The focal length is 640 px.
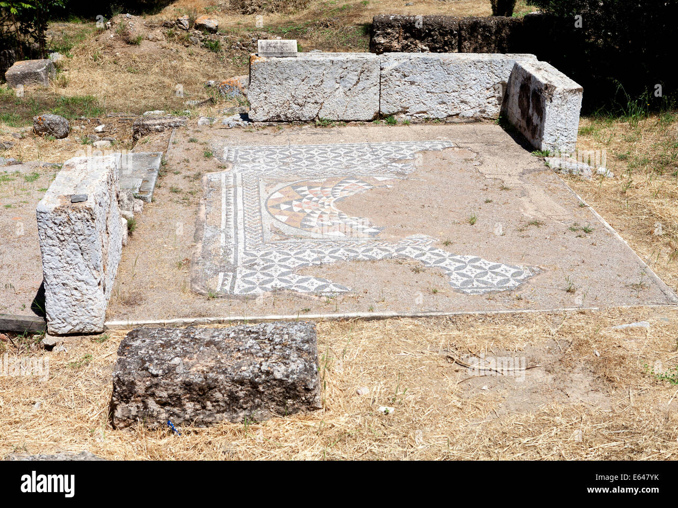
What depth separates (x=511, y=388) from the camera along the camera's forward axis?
3.70 metres

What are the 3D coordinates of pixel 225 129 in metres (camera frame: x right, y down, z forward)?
(-1.47, -1.60, 8.30)

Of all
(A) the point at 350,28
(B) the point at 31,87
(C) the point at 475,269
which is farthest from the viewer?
(A) the point at 350,28

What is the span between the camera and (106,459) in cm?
306

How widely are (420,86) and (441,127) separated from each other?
0.60 m

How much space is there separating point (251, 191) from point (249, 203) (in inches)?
11.6

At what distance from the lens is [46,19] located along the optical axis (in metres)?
12.5

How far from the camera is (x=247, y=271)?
4.91 meters

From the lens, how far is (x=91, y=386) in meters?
3.75

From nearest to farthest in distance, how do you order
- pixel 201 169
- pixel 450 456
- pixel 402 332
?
pixel 450 456 < pixel 402 332 < pixel 201 169

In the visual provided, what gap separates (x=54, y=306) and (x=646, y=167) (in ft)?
19.9

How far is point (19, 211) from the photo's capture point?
5.90 meters

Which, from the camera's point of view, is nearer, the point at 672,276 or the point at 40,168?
the point at 672,276

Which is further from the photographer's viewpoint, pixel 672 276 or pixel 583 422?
pixel 672 276

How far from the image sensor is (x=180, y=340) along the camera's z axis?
352 centimetres

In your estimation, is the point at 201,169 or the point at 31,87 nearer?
the point at 201,169

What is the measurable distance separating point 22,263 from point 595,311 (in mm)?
4254

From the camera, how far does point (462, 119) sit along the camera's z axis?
8.54 m

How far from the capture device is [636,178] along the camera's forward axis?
22.1ft

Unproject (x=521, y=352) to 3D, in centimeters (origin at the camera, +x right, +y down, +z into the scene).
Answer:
(114, 61, 399)

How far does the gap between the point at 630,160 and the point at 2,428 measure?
664cm

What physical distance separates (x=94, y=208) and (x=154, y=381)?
132 centimetres

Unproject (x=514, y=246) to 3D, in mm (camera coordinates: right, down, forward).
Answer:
(1446, -59, 5291)
